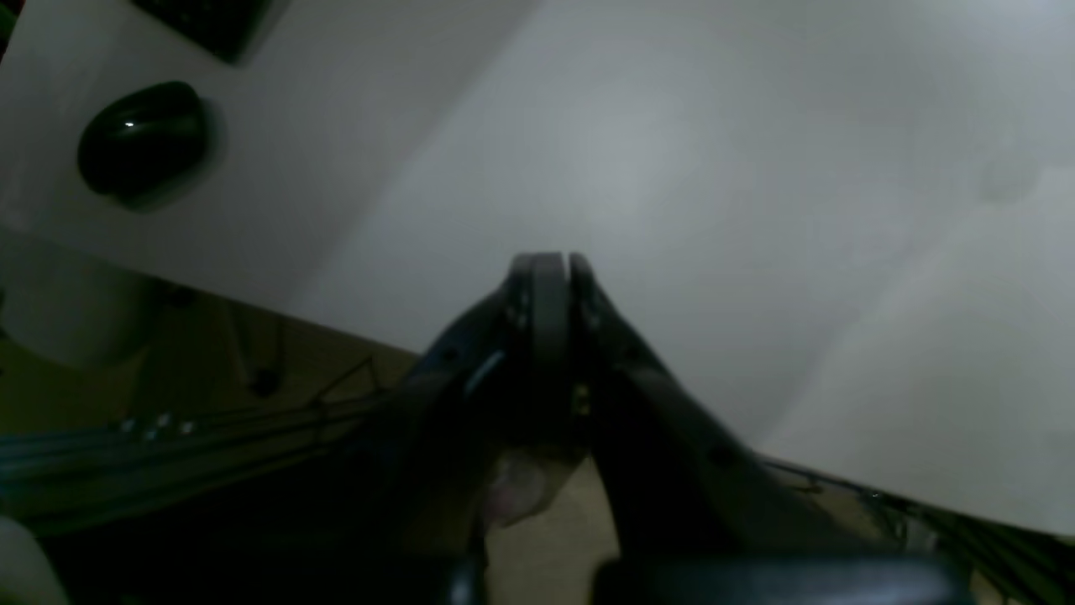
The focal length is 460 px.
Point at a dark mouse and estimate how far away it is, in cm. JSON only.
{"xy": [144, 144], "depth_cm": 31.4}
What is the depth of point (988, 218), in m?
0.195
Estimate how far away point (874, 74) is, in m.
0.215
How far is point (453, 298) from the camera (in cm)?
26.3
